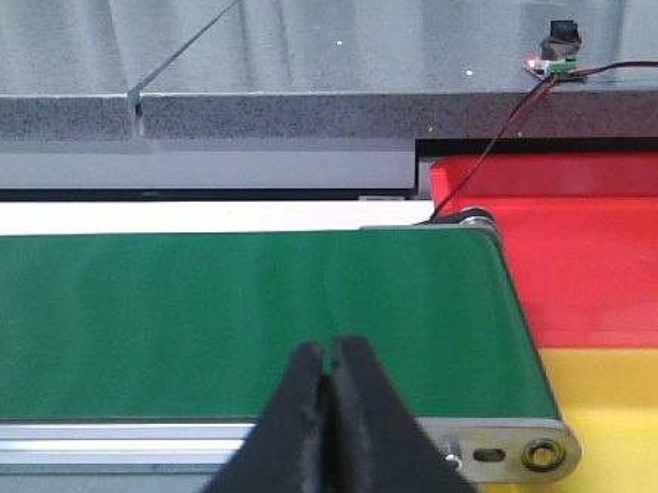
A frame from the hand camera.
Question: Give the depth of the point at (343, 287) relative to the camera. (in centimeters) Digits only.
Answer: 36.0

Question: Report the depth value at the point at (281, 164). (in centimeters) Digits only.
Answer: 60.1

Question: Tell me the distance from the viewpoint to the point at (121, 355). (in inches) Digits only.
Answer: 12.6

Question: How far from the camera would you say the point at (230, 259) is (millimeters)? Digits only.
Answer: 388

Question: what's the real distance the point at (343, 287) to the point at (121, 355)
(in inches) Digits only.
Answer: 4.3

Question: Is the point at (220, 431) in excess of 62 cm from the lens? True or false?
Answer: False.

